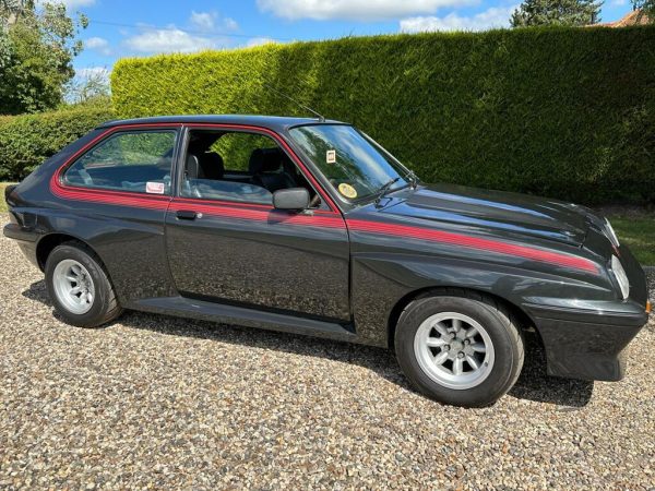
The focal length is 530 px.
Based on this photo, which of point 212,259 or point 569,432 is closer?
point 569,432

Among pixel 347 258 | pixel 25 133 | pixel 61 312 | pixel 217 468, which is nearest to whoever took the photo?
pixel 217 468

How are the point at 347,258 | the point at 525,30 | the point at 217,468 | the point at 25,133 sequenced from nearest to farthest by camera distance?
the point at 217,468 < the point at 347,258 < the point at 525,30 < the point at 25,133

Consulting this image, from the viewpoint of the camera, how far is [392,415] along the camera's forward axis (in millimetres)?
2992

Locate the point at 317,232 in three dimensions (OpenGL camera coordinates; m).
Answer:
(-0.06, 0.08, -3.27)

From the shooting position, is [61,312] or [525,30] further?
[525,30]

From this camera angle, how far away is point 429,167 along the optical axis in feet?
31.5

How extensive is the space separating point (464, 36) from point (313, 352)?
7.18 metres

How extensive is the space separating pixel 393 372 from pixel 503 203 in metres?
1.40

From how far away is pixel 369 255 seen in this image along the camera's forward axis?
3.15 metres

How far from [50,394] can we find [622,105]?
8.79 metres

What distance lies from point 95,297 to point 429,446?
2.72m

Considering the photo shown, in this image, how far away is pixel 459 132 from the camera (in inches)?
366

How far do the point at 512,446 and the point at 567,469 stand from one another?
0.27m

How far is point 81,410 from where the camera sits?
3031 millimetres

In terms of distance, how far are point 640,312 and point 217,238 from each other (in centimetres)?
250

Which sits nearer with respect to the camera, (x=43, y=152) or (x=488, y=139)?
(x=488, y=139)

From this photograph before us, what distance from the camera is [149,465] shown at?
2568 mm

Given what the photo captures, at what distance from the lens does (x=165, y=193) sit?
3756 mm

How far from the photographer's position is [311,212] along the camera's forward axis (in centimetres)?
331

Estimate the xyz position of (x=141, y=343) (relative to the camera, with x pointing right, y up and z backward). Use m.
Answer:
(-1.38, -0.72, -3.94)

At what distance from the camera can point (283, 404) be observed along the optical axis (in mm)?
3100

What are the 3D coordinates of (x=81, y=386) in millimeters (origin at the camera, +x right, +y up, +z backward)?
(-1528, -878, -3301)
